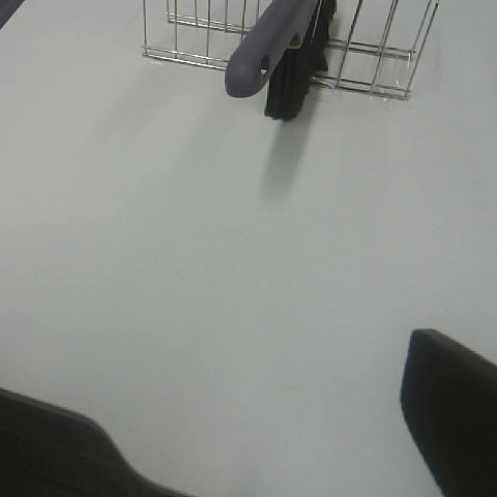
[INFO] offset to the brush handle, gripper frame: 0.070 m to the right, then 0.076 m up, then 0.331 m forward
